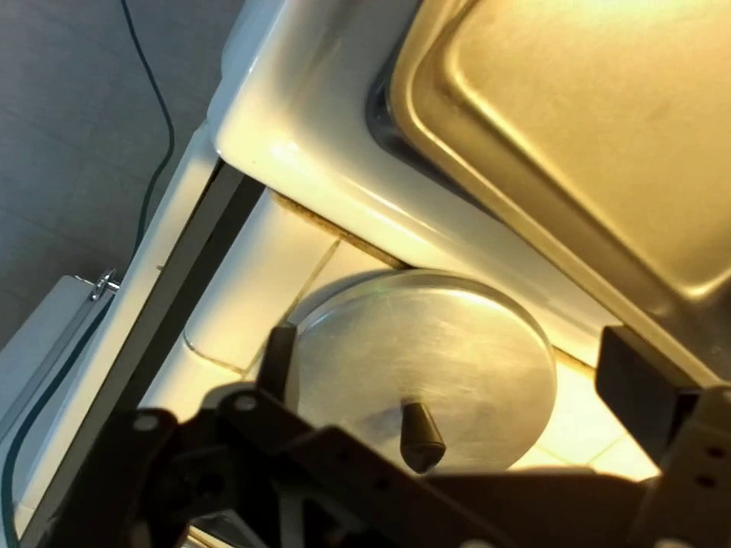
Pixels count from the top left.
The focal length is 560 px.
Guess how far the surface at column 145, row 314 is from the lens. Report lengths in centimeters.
35.6
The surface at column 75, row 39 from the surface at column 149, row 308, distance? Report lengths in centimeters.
93.4
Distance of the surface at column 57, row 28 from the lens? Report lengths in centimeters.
103.6
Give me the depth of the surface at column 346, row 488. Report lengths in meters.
0.084
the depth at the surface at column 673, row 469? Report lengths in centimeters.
8.9
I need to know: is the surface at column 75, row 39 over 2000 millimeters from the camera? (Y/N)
N
